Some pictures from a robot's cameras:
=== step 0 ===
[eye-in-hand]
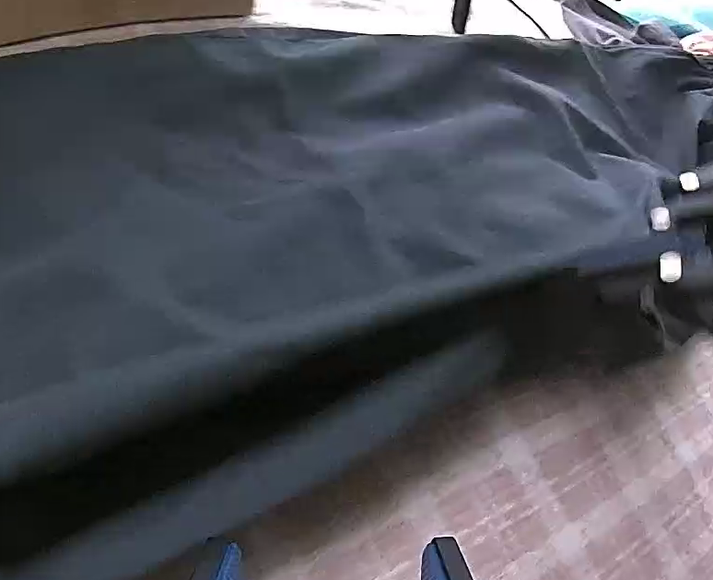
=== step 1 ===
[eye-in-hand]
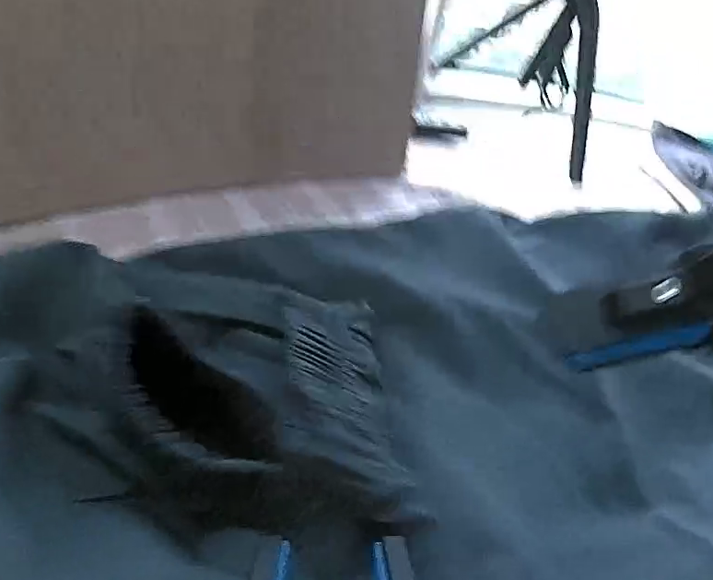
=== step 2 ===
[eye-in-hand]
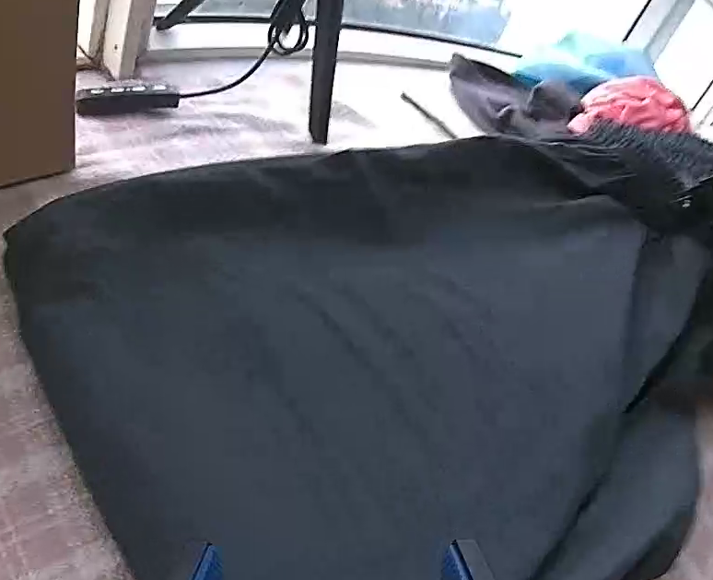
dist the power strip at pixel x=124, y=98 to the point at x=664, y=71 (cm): 92.4
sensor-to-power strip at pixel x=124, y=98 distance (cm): 33.8
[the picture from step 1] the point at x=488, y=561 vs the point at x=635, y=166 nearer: point at x=488, y=561
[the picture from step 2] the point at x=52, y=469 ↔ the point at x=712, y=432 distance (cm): 40.5
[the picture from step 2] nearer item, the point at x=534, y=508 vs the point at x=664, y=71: point at x=534, y=508
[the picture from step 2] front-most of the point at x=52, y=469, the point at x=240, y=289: point at x=52, y=469
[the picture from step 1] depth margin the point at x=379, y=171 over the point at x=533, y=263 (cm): 9.8
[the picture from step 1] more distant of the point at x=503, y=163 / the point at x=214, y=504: point at x=503, y=163
